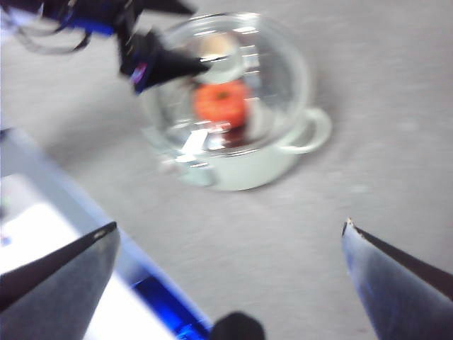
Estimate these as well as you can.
Q: Is the pumpkin at [221, 104] located at the right of the gripper, in this picture?
A: no
Q: Range to the pumpkin at [221, 104]? No need to be exact. Don't use digits.
A: forty-six centimetres
